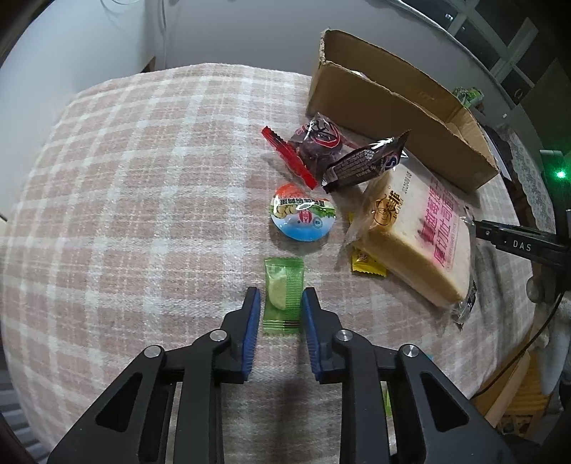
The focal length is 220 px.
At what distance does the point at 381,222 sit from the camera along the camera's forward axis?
0.114 meters

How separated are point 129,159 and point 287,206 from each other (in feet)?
0.444

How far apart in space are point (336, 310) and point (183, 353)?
9.3cm

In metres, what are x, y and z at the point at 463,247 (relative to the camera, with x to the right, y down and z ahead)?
(0.144, 0.008, 0.130)

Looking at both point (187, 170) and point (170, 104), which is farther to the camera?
point (170, 104)

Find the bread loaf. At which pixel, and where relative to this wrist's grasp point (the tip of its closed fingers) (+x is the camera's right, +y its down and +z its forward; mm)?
(418,232), offset (84, -38, -13)

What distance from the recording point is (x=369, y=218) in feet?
0.393

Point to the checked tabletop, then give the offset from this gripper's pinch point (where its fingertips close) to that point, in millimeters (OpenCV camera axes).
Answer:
(143, 200), offset (-97, -61, 1)

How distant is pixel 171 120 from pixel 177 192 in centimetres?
8.1

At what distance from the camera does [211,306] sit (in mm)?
117

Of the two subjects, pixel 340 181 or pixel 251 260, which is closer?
pixel 251 260

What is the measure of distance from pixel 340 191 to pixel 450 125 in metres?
0.305

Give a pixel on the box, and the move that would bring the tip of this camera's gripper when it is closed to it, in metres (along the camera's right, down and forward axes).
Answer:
(393, 107), offset (0.098, -0.149, 0.020)

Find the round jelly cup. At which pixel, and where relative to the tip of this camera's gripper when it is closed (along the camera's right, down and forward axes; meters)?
(303, 216), offset (0.013, -0.047, -0.002)

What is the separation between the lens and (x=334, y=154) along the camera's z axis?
14.7 cm

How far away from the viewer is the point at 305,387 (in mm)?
109

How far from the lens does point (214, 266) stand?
0.413ft

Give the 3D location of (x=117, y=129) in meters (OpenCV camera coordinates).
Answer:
(-0.157, -0.103, 0.147)

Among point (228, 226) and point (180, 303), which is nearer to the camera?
point (180, 303)

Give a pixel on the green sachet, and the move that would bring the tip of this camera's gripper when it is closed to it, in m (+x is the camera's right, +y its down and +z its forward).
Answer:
[284,295], offset (0.002, -0.001, -0.007)

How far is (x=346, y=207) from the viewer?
0.527 feet

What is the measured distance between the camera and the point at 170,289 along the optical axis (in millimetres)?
115
